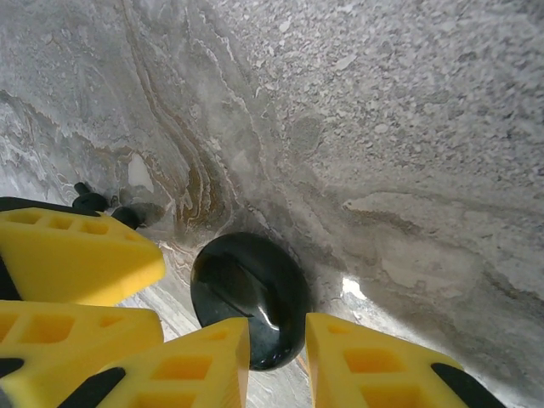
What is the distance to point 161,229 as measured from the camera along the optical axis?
162 mm

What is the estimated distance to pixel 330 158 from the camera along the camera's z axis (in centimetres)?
9.9

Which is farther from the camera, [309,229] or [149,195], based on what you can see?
[149,195]

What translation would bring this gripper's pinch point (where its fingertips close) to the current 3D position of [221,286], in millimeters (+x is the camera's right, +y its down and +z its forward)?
(-18, -8, 17)

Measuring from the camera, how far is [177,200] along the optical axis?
0.149 metres

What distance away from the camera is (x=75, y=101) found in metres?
0.186

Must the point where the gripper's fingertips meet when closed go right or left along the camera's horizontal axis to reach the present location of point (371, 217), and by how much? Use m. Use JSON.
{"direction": "right", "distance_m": 0.027}

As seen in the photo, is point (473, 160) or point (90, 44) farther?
point (90, 44)

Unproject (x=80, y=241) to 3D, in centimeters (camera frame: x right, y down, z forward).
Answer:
(-7.3, 1.4, 12.4)

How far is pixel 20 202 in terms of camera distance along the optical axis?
0.136m

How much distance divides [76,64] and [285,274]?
16.3cm

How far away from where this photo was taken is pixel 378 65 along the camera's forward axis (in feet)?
0.276

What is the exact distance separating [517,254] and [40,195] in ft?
0.973

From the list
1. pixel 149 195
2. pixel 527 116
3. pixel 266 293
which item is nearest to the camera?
pixel 527 116

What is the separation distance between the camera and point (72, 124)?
19.5cm

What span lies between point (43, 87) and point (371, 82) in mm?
212

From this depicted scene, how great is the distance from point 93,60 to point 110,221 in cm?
8.4

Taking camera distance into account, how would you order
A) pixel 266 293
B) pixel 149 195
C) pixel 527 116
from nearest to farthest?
pixel 527 116 < pixel 266 293 < pixel 149 195

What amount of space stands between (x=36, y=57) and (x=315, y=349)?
238 mm

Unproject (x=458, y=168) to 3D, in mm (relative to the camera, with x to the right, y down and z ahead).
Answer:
(44, -9, 79)

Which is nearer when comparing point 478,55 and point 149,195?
point 478,55

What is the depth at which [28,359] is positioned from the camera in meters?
0.075

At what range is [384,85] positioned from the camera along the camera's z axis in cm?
8.4

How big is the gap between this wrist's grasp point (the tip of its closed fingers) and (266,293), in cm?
1.1

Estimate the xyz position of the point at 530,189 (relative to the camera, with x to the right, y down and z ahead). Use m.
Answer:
(0.056, -0.003, 0.071)

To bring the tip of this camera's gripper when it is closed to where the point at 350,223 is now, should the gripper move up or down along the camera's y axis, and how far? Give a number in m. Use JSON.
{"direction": "up", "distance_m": 0.030}
